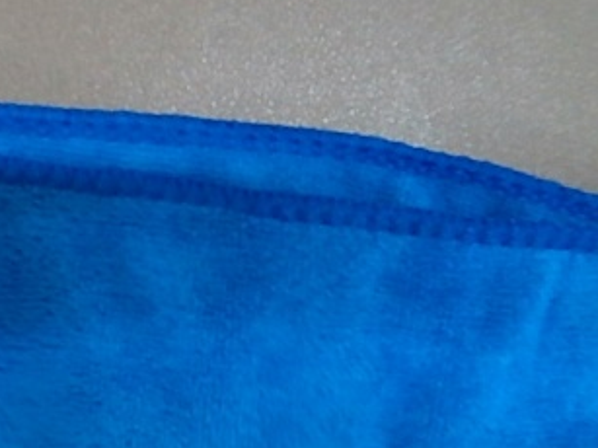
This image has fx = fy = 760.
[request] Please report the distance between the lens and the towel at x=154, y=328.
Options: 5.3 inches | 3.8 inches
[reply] 5.3 inches
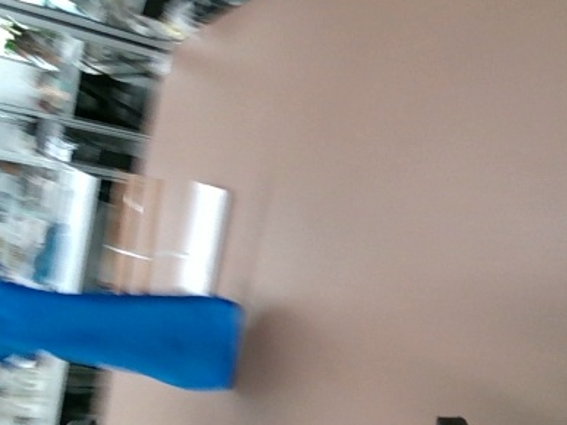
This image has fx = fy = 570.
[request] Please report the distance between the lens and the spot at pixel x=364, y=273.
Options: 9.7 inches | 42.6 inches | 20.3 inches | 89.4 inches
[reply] 20.3 inches
